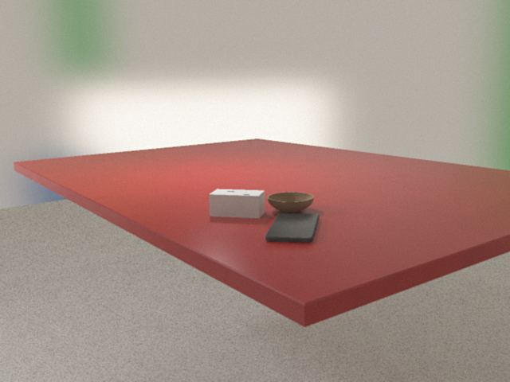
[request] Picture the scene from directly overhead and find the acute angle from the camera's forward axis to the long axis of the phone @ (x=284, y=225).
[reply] 11°
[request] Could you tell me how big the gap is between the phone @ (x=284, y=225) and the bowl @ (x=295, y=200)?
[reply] 14 millimeters
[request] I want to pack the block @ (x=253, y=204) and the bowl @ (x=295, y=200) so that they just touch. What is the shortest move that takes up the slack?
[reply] 6 millimeters
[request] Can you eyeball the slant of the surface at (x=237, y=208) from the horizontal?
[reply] 90°
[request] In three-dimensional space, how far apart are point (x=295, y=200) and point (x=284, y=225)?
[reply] 177 millimeters
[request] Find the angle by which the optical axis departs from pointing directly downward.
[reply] 78°
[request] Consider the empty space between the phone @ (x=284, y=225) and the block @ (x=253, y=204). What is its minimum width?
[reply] 33 millimeters
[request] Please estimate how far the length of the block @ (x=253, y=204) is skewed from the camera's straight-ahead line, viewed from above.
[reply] 76°
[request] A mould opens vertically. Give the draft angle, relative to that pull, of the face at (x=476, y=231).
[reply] 90°
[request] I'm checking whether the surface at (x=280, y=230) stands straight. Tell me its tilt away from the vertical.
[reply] 90°
